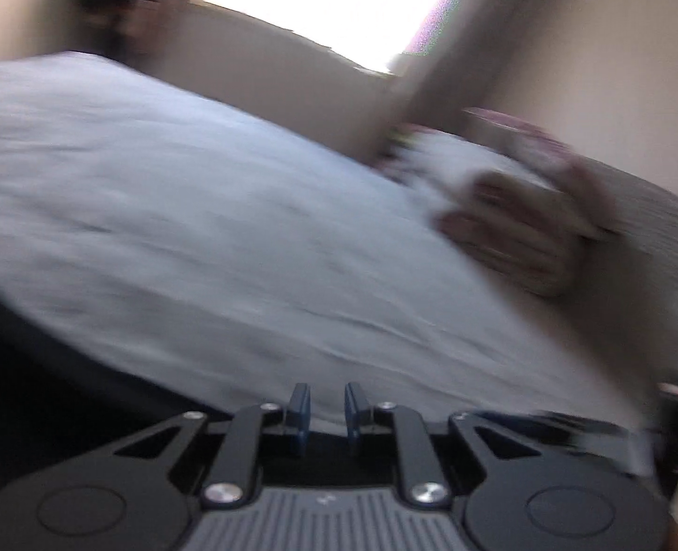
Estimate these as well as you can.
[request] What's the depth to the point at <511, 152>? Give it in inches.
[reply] 43.7 in
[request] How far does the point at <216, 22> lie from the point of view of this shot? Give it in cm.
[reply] 164.0 cm
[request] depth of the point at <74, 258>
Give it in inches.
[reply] 7.6 in
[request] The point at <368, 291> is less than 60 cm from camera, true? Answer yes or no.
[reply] yes
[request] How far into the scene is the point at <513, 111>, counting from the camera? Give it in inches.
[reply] 71.2 in
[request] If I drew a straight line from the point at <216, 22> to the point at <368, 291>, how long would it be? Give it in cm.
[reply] 215.0 cm
